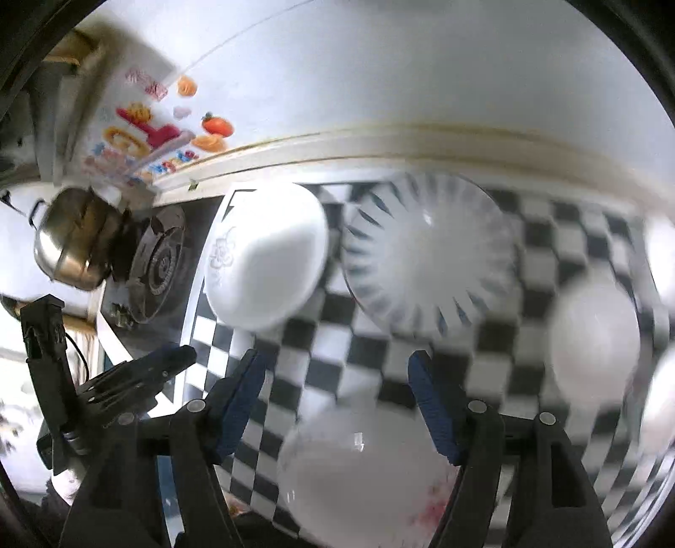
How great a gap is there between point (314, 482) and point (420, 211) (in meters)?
0.32

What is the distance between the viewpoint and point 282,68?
20.6 cm

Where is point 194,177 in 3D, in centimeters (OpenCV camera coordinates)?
(-32.0, -24.5, 48.8)

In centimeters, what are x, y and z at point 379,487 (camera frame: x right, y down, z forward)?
(4.4, 20.4, 20.2)

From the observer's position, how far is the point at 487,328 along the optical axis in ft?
0.72

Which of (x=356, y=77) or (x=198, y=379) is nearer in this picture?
(x=356, y=77)

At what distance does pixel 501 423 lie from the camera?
6.1 cm

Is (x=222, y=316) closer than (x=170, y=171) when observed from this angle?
Yes

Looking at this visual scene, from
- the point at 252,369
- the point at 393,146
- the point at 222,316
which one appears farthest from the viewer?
the point at 222,316

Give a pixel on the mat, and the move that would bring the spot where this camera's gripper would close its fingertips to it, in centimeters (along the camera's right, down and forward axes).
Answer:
(338, 333), offset (0.1, 1.6, 15.2)

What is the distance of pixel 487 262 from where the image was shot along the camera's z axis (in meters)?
0.23

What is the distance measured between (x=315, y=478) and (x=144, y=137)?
24.94 inches

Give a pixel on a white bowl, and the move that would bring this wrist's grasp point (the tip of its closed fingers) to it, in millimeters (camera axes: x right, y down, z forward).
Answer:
[363,472], offset (27, 152, 82)

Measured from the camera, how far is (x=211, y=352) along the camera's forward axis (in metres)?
0.35

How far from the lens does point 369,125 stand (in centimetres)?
28.0

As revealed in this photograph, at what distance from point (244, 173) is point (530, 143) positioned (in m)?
0.45

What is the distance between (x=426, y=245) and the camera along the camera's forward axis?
262mm

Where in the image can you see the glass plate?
(426, 253)

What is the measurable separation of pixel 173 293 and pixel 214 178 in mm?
251

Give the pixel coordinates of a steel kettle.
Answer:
[76, 236]

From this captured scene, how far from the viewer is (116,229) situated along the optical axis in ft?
1.69
